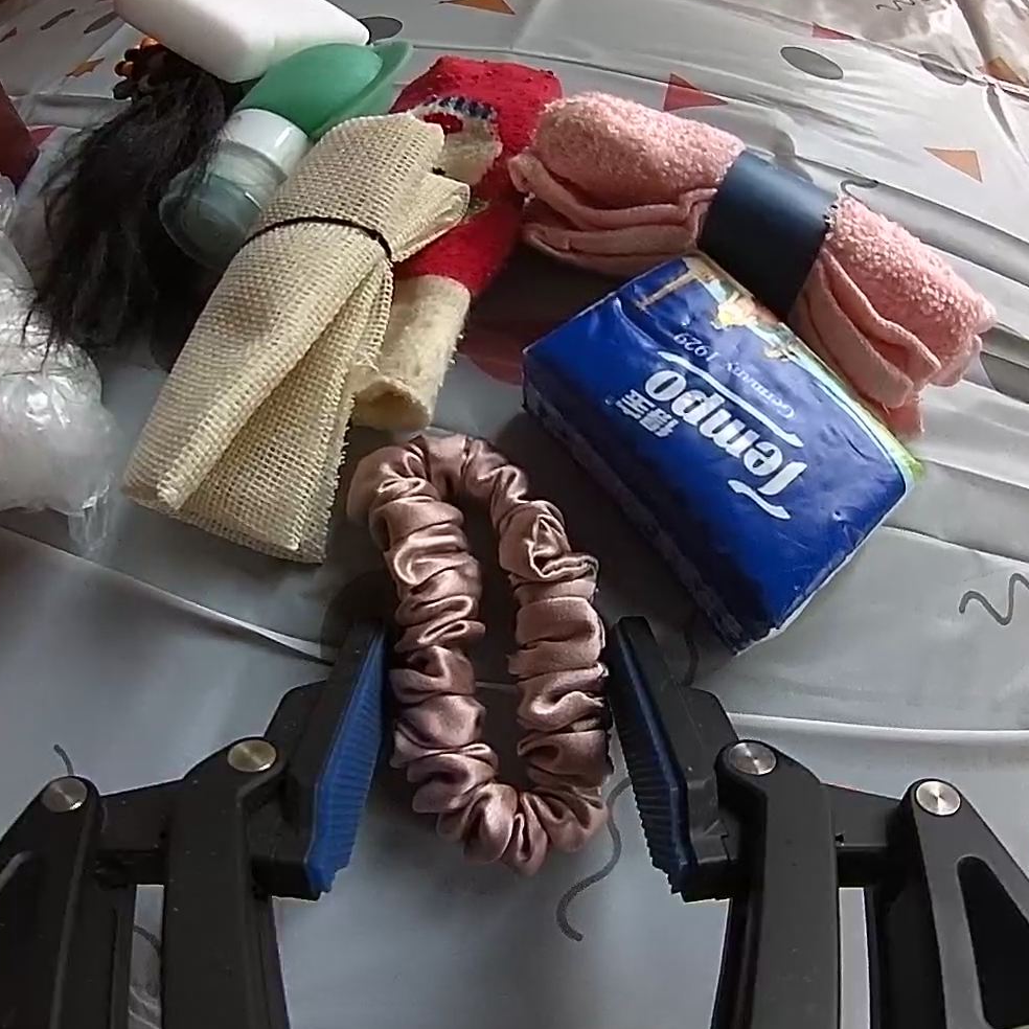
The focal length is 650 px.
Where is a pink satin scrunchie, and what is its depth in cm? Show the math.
Location: (406, 488)
Endpoints: (393, 668), (602, 631)
Apparent size = √((602 − 393)² + (668 − 631)²) = 212 px
True size ≈ 3.7 cm
Distance = focal length × true size ÷ apparent size = 650 × 3.7 ÷ 212 = 11.3 cm
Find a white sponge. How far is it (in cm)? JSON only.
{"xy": [231, 22], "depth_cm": 14.0}
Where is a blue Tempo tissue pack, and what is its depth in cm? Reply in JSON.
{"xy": [696, 409], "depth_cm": 11.6}
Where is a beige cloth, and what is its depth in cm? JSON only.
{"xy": [243, 371], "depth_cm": 10.5}
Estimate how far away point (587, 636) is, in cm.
10.8
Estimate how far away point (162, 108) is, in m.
0.141
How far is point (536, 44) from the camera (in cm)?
22.0
